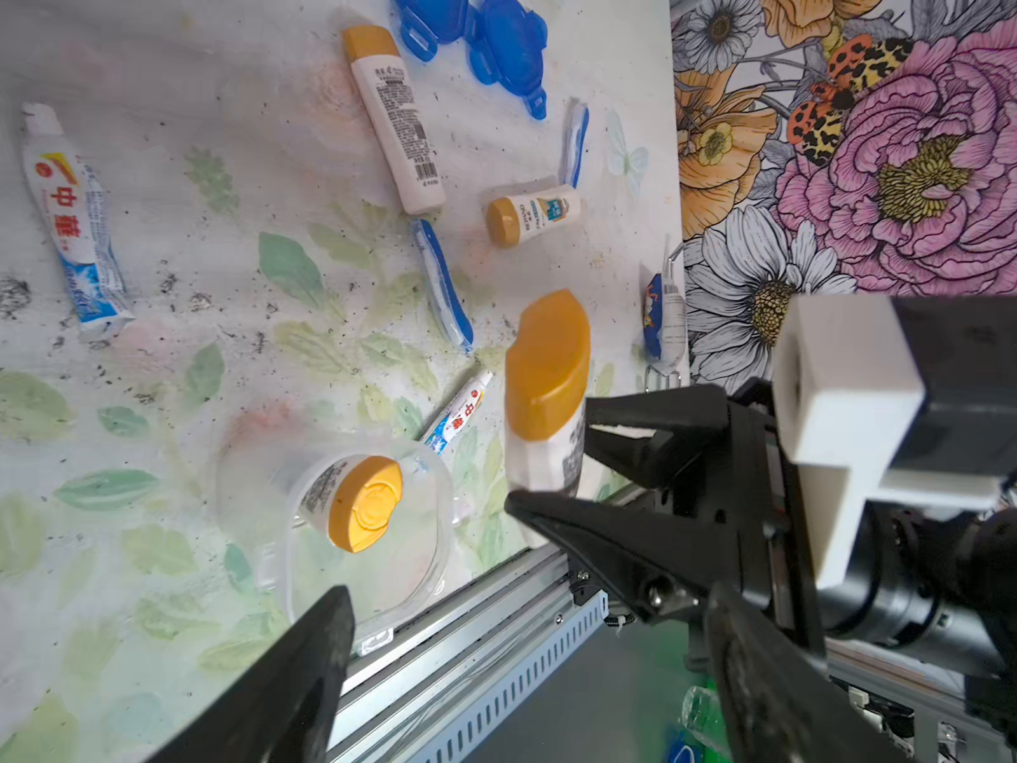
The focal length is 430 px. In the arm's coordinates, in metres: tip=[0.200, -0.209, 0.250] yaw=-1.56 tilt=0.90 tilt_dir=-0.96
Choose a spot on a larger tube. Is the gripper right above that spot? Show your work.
Larger tube: pixel (74, 219)
Going straight down, the gripper lands at: (251, 454)
Gap right in the image ≈ -0.073 m
Gap up in the image ≈ 0.117 m
Image right, in the arm's axes = (cos(yaw), sin(yaw)) = (cos(-1.56), sin(-1.56)) = (0.011, -1.000)
Image up, in the arm's axes = (-sin(yaw), cos(yaw)) = (1.000, 0.011)
Move = gap right × image right + gap up × image up = -0.073 × (0.011, -1.000) + 0.117 × (1.000, 0.011) = (0.116, 0.074) m
Goal = tip + move = (0.200, -0.209) + (0.116, 0.074) = (0.316, -0.135) m
Distance to move = √(0.116² + 0.074²) = 0.138 m
Lined up (within 0.02 m)? 0.138 ≥ 0.02, so no
